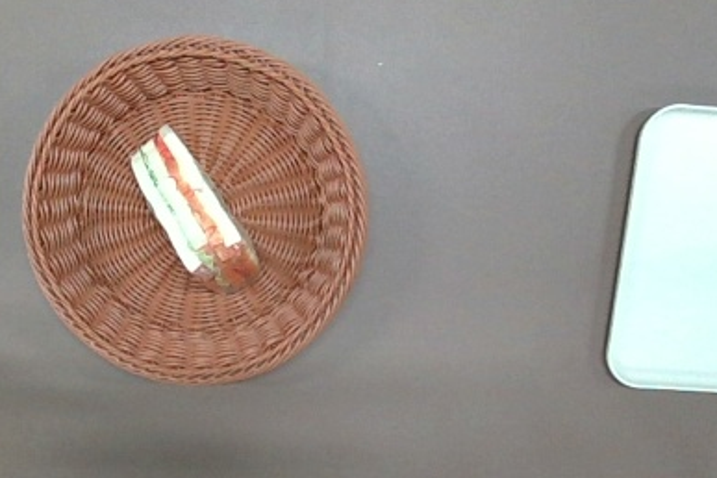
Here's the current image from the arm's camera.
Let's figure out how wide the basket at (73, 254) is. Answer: Roughly 0.291 meters.
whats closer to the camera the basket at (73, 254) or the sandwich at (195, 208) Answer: The sandwich.
